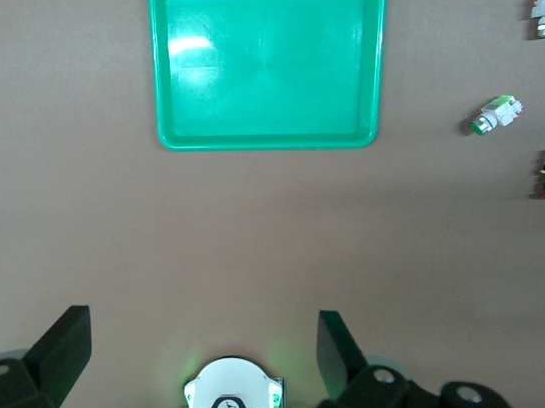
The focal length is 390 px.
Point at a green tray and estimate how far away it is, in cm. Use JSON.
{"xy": [266, 59], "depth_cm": 58.8}
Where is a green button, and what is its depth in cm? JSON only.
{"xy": [494, 115], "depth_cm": 56.3}
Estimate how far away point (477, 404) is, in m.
0.092
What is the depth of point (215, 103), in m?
0.610
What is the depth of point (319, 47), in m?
0.580
